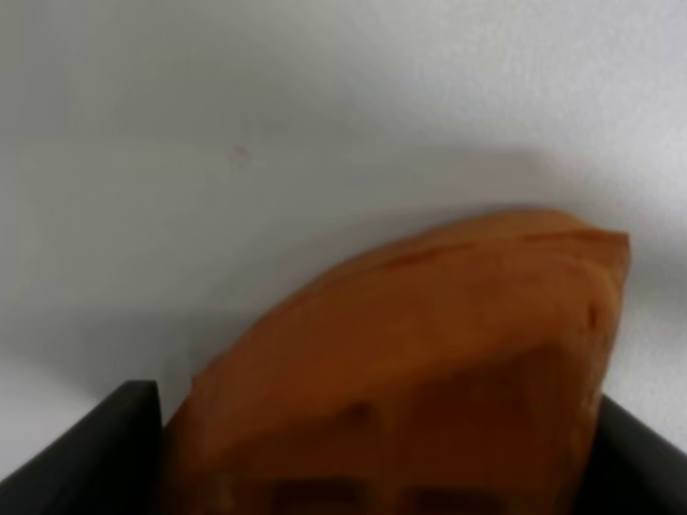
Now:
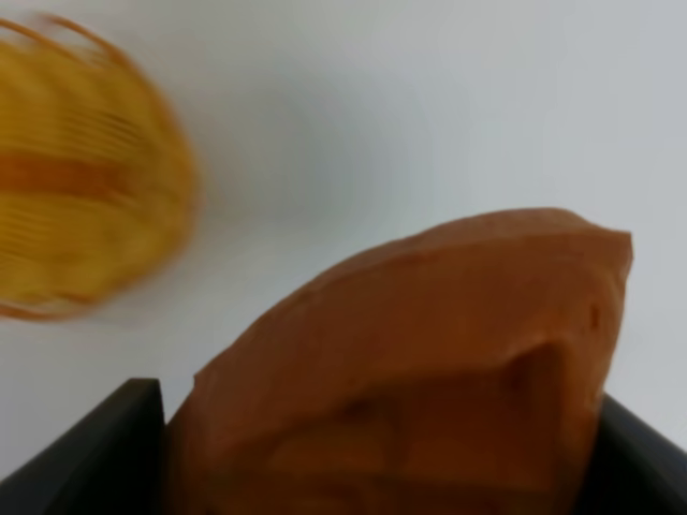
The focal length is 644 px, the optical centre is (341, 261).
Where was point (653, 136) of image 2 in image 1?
out of view
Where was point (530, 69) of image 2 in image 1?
out of view
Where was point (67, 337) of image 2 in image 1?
out of view
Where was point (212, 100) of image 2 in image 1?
out of view
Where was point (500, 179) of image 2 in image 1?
out of view
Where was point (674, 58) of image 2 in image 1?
out of view
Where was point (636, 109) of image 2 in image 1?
out of view
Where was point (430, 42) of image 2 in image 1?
out of view
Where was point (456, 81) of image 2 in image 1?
out of view
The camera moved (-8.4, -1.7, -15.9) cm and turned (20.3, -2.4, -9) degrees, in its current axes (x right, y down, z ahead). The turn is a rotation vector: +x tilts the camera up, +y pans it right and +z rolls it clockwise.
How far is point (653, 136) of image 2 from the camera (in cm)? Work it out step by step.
In image 1: out of view, so can't triangulate
Depth by eye ≈ 22.0 cm
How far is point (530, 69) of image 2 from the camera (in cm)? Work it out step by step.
In image 1: out of view, so can't triangulate
Depth by eye ≈ 22.7 cm
